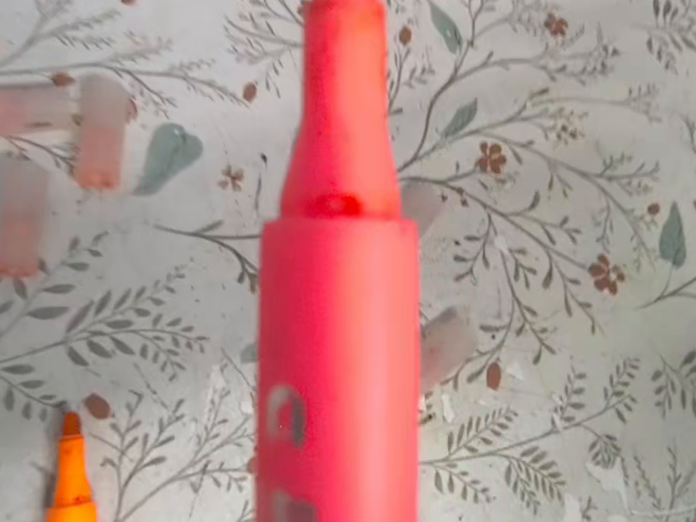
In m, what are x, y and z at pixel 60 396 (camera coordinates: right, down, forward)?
(-0.097, 0.042, 0.218)

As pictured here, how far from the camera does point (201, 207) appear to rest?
248 millimetres

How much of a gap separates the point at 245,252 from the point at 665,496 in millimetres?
208

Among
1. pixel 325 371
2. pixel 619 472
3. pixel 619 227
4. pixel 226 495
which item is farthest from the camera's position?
pixel 619 227

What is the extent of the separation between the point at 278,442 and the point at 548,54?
31.7 centimetres

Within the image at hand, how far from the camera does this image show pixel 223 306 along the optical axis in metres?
0.244

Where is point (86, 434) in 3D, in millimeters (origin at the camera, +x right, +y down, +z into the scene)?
(-88, 53, 219)

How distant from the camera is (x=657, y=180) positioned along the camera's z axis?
1.102 feet

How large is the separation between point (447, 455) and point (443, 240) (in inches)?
3.26

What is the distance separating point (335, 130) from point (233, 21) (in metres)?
0.235

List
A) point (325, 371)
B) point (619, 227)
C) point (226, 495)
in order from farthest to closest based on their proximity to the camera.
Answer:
point (619, 227) → point (226, 495) → point (325, 371)

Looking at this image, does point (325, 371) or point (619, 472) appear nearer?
point (325, 371)

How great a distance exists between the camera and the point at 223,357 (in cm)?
24.0

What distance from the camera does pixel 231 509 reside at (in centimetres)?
23.1

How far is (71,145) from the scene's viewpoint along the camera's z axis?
0.231 metres

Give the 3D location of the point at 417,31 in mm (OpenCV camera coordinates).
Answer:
(33, -105, 304)

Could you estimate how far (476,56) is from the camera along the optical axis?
1.025 ft

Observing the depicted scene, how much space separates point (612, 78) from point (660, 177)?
5.5 cm

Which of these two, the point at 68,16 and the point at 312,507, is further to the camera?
the point at 68,16

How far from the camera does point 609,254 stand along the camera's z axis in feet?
1.029

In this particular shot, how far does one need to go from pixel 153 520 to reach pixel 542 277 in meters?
0.187

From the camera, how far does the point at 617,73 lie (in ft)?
1.127

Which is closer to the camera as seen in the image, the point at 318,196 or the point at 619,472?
the point at 318,196
